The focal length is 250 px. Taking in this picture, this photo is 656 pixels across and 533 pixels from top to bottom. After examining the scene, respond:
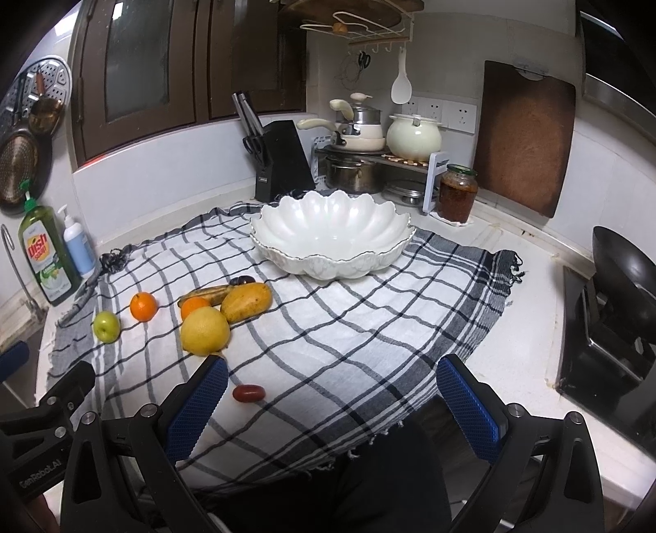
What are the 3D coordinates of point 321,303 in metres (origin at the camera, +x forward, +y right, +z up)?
(0.355, -0.014, -0.030)

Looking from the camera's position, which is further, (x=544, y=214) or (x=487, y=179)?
(x=487, y=179)

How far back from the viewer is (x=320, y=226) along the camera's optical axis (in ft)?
1.730

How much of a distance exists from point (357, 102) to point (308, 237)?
0.497 metres

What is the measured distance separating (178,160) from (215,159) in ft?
0.361

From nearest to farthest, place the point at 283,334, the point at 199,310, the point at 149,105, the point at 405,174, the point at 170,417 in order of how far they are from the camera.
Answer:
the point at 170,417 → the point at 199,310 → the point at 283,334 → the point at 149,105 → the point at 405,174

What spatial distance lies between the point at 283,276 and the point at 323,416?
0.230 metres

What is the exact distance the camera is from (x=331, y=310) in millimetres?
345

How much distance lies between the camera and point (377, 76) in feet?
2.021

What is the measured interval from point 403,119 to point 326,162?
11.28 inches

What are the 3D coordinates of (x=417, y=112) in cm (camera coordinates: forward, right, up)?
(63.9, 27.2, 53.6)

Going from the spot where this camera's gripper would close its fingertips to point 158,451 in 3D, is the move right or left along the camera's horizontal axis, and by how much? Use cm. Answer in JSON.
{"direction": "left", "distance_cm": 4.7}

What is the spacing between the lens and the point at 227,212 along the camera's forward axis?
607 millimetres

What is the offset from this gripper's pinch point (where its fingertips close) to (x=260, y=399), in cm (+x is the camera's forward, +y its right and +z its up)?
(10.1, -7.3, -8.3)

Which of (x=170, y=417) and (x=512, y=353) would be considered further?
(x=512, y=353)

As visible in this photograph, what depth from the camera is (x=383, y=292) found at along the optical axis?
0.376 m

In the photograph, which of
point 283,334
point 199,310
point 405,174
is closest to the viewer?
point 199,310

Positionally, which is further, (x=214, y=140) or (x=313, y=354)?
(x=214, y=140)

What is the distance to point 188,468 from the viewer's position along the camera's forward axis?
166 mm

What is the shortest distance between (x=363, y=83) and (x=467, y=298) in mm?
742

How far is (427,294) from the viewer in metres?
0.369

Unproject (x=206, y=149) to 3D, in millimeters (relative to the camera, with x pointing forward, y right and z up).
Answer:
(556, -339, 360)

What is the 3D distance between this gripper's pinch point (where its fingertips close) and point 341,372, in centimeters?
15.6

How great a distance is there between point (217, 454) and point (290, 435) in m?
0.084

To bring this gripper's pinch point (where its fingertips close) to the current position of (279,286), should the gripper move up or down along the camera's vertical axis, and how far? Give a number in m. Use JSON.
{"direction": "up", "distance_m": 0.029}

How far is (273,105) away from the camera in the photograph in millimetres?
677

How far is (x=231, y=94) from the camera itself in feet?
1.840
